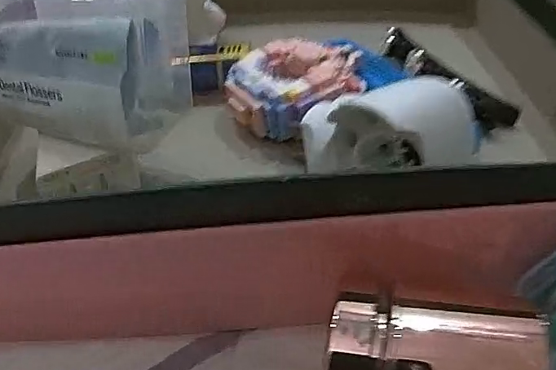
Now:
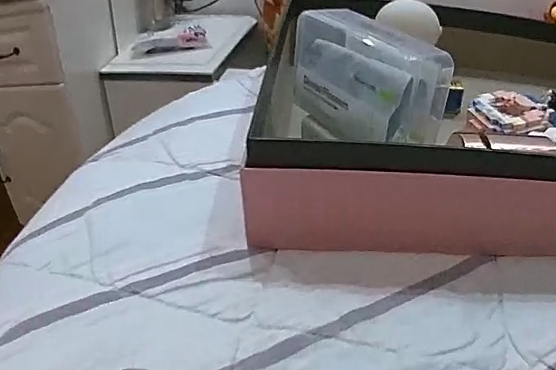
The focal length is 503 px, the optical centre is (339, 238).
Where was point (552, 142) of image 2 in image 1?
[330, 129]
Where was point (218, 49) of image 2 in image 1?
hidden
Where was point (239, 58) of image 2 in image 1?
hidden
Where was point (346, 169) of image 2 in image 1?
out of view
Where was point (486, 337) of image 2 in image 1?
out of view
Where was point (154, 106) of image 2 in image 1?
hidden
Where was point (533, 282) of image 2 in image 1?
out of view
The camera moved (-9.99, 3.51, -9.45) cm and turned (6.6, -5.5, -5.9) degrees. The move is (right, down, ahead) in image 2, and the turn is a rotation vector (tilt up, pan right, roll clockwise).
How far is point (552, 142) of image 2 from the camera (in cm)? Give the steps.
Same point in image 1: (330, 129)
Lens distortion: too large to triangulate
Estimated depth ≈ 24.6 cm
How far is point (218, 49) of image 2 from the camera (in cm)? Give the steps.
Same point in image 1: hidden, so can't triangulate
Estimated depth ≈ 112.0 cm
